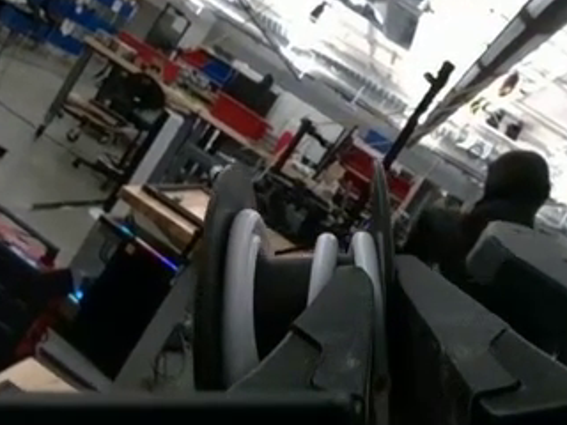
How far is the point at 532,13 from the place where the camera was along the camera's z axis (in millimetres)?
2676

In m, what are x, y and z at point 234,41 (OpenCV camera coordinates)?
(-0.462, -1.644, 5.474)

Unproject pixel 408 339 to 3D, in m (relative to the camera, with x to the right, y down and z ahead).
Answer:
(0.018, 0.018, 0.081)

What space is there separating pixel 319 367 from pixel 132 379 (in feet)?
8.573

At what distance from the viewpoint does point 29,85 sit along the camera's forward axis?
5.697 meters

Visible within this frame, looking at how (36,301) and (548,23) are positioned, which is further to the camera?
(548,23)

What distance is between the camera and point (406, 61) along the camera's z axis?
5200 millimetres

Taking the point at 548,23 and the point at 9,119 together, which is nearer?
the point at 548,23

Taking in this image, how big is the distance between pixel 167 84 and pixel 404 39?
2214 millimetres

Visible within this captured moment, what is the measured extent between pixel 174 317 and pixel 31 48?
174.68 inches

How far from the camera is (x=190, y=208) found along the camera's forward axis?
2511 mm

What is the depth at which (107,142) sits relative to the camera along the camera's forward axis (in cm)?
556.3

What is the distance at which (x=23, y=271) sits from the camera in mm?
2113

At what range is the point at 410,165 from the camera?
17.592ft

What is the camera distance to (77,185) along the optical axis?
4963 millimetres

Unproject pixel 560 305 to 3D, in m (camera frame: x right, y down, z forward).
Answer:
(0.112, 0.038, 0.227)

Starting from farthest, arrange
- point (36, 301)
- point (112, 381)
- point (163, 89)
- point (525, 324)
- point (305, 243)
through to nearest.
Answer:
point (163, 89)
point (305, 243)
point (112, 381)
point (36, 301)
point (525, 324)

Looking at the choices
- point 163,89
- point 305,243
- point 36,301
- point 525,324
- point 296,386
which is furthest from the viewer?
point 163,89

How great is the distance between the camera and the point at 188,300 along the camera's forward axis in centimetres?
237.6

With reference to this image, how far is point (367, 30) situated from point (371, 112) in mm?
755

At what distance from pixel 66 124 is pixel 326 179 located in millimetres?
3138

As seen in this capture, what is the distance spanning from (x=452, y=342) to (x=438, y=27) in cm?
531.7

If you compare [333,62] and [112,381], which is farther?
[333,62]
